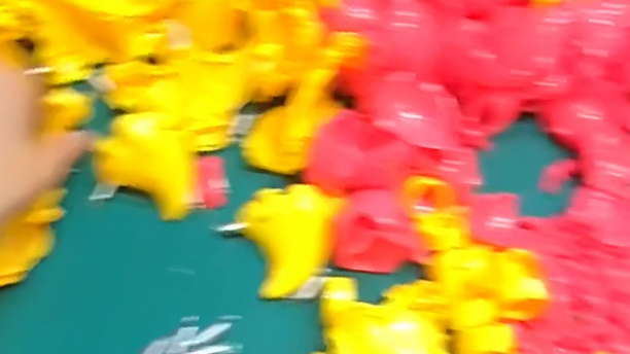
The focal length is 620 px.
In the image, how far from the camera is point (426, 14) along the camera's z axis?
14.22 inches

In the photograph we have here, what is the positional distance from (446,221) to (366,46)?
0.11 metres

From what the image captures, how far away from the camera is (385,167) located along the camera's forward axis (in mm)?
336

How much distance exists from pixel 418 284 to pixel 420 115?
9.4 centimetres

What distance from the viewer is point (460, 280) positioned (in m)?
0.33

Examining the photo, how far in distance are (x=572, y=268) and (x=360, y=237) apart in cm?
12.2

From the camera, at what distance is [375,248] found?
1.070ft

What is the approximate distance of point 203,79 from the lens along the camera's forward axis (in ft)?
1.21

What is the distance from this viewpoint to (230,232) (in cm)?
35.1

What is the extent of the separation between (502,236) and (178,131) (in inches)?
7.77

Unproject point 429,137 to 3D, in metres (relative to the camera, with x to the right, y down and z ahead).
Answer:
(0.065, -0.023, 0.351)

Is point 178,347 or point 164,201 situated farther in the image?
point 164,201

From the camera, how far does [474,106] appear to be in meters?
0.36

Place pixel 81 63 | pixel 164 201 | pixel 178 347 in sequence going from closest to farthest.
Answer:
1. pixel 178 347
2. pixel 164 201
3. pixel 81 63

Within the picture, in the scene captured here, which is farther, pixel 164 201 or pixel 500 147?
pixel 500 147

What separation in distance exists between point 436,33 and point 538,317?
167 millimetres

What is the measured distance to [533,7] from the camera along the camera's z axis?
1.163 ft

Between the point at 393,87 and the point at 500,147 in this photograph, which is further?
the point at 500,147

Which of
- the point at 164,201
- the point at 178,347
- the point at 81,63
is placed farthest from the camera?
the point at 81,63

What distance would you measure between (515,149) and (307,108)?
0.15 meters

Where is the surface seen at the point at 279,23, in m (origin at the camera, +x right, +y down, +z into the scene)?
(-0.021, -0.091, 0.365)

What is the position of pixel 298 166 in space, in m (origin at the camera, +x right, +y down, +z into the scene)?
(-0.010, -0.006, 0.362)

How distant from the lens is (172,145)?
0.36 metres
